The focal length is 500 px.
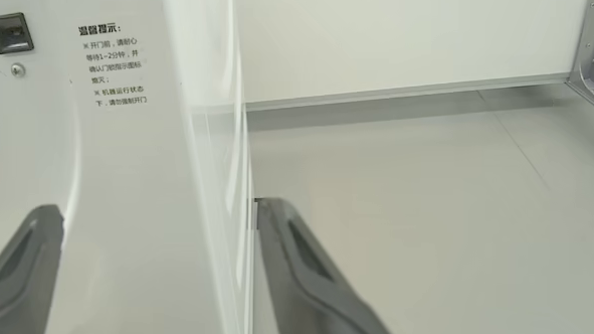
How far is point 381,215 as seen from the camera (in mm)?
842

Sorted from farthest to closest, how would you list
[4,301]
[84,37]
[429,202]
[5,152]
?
[429,202] → [5,152] → [84,37] → [4,301]

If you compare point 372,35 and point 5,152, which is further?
point 372,35

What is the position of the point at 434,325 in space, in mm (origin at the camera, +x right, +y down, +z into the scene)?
(160, 191, 672)

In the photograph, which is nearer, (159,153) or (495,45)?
(159,153)

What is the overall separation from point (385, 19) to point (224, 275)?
70.8 centimetres

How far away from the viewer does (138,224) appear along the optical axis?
30.2 centimetres

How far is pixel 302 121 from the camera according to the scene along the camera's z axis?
3.568 ft

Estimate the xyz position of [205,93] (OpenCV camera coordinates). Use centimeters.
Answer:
(-5.5, -4.5, 29.8)

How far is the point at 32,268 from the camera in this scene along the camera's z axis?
78mm

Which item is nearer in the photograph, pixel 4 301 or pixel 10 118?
pixel 4 301

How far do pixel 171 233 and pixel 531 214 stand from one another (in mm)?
674

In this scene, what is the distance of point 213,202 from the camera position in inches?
12.46

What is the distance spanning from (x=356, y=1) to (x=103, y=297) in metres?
0.733

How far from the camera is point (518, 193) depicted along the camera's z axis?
0.887 metres

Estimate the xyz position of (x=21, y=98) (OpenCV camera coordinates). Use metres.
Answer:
(-0.159, -0.040, 0.261)

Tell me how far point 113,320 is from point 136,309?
25mm

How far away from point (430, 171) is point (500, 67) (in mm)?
259

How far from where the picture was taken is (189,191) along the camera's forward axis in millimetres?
288

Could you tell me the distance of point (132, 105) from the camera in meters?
0.250

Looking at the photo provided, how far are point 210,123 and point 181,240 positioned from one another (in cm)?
7.8

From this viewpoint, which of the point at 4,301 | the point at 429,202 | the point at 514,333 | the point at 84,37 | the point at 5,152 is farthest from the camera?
the point at 429,202

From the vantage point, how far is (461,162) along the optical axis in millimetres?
959
